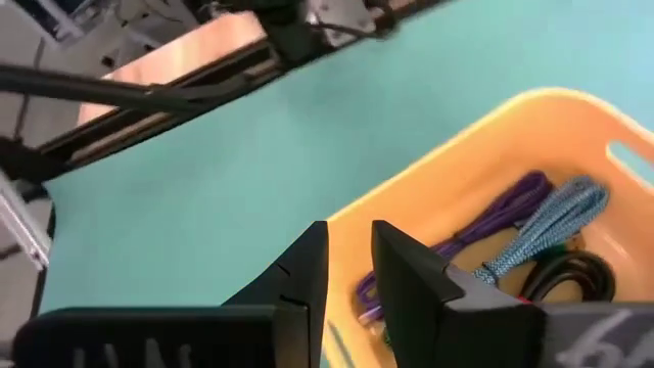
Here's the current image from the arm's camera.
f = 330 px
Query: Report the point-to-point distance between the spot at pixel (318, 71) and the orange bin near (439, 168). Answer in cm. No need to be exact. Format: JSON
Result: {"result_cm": 18}
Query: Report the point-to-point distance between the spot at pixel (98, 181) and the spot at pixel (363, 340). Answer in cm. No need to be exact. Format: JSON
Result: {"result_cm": 34}
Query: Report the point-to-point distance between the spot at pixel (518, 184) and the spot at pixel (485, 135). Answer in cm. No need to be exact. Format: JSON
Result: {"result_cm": 6}
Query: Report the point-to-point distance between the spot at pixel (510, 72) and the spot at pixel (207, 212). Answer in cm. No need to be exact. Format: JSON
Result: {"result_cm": 29}
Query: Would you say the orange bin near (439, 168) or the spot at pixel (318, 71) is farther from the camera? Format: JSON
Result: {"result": "spot at pixel (318, 71)"}
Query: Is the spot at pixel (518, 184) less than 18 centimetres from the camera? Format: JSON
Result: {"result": false}
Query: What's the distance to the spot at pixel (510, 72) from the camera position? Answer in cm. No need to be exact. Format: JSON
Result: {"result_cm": 26}
